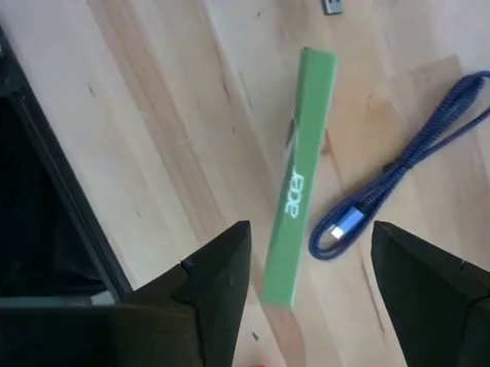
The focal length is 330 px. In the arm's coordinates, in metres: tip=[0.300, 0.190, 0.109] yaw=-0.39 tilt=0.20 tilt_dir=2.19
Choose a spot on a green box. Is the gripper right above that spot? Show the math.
Green box: pixel (300, 178)
Spot straight below the gripper: (332, 167)
Error right in the picture ≈ -0.010 m
Error up in the picture ≈ 0.012 m (measured parallel to the ground, though from here the point appears below the landing spot)
Picture right, in the arm's axes = (cos(yaw), sin(yaw)) = (cos(-0.39), sin(-0.39)) = (0.925, -0.380)
Picture up, in the arm's axes = (-sin(yaw), cos(yaw)) = (0.380, 0.925)
Move = error right · picture right + error up · picture up = -0.010 · (0.925, -0.380) + 0.012 · (0.380, 0.925) = (-0.005, 0.015) m
Goal = tip + move = (0.300, 0.190) + (-0.005, 0.015) = (0.295, 0.205) m
Length of the move = √((-0.005)² + 0.015²) = 0.016 m
Lined up (within 0.02 m)? 0.016 < 0.02, so yes
